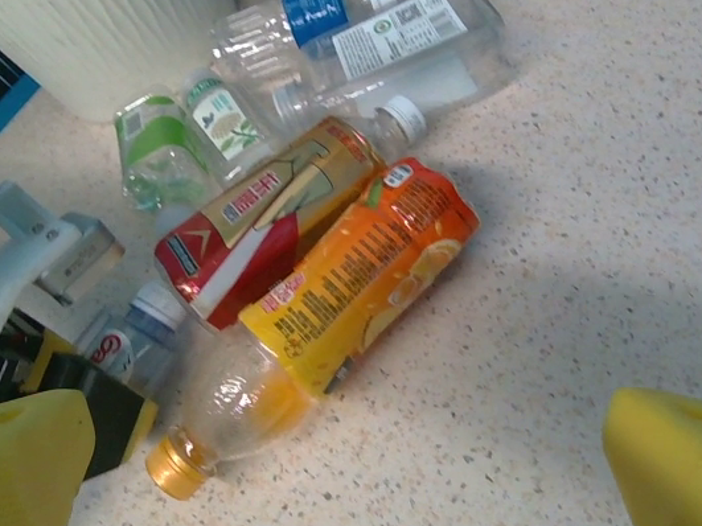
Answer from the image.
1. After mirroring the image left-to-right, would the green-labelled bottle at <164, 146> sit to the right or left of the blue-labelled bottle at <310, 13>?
Right.
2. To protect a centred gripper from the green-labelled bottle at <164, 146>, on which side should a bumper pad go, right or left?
Left.
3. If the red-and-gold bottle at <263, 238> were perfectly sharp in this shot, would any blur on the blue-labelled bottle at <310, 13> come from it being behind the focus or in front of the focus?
Behind the focus.
